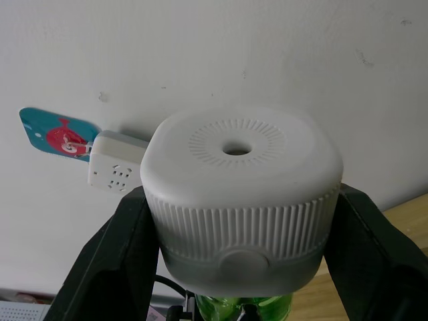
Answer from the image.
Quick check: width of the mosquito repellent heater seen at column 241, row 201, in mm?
51 mm.

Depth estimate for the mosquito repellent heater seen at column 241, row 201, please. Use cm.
6.1 cm.

